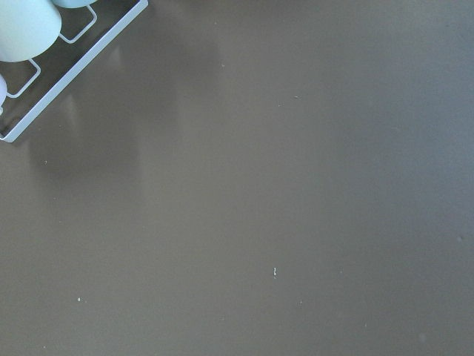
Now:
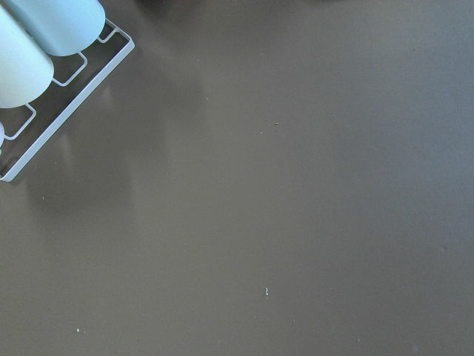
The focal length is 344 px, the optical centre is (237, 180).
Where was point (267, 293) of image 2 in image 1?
[275, 273]
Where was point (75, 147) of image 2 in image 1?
[81, 110]
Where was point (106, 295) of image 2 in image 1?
[109, 265]
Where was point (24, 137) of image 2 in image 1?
[28, 96]
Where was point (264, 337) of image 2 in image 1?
[270, 317]
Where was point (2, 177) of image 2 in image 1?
[3, 137]
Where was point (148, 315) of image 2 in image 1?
[152, 288]
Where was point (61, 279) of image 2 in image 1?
[62, 246]
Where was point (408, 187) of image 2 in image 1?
[429, 172]
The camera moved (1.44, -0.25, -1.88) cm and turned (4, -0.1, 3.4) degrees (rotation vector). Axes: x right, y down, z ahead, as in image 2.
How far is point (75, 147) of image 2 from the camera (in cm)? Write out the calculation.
In image 1: (81, 110)
Lens distortion: small
Without the rotation = (81, 110) rotated by (-4, 0.1, -3.4) degrees = (80, 144)
Shift in x = 80 − 75 = 5 px, too small to triangulate
Depth by eye ≈ 41.1 cm
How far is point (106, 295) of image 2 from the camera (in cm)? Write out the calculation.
In image 1: (109, 265)
Lens distortion: small
Without the rotation = (109, 265) rotated by (-4, 0.1, -3.4) degrees = (113, 299)
Shift in x = 113 − 106 = 7 px, too small to triangulate
Depth by eye ≈ 37.8 cm
